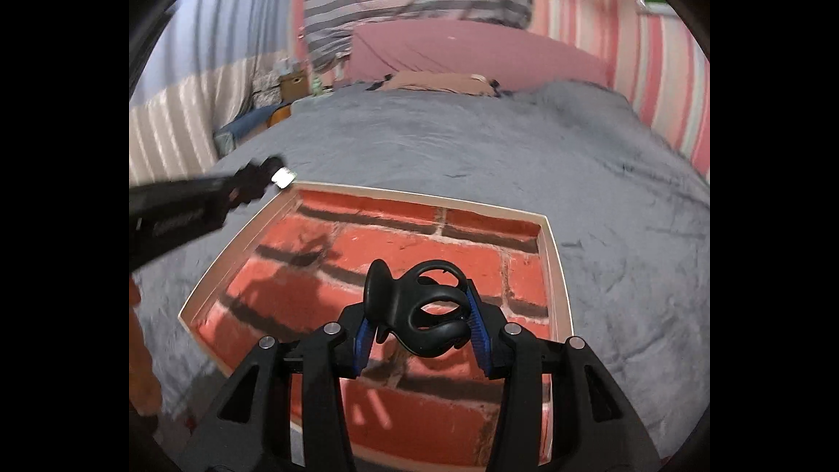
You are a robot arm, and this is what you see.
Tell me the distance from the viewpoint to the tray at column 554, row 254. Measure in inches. 7.4 inches.
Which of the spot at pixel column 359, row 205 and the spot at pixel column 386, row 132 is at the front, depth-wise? The spot at pixel column 359, row 205.
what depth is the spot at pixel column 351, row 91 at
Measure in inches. 43.3 inches.
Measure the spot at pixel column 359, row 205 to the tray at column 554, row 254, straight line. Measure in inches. 8.9 inches.
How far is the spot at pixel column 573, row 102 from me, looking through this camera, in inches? 31.8 inches.
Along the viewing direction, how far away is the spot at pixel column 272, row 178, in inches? 5.3 inches.
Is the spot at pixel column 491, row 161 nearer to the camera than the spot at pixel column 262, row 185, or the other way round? The spot at pixel column 262, row 185.
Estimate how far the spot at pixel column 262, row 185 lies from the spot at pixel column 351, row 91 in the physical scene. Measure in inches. 50.8 inches.
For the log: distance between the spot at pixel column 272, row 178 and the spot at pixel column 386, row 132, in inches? 16.4 inches.
